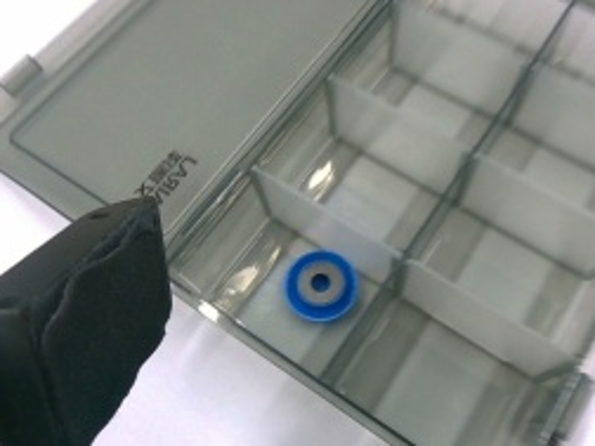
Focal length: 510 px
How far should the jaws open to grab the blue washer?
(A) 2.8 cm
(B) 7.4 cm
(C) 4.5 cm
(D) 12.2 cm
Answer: A
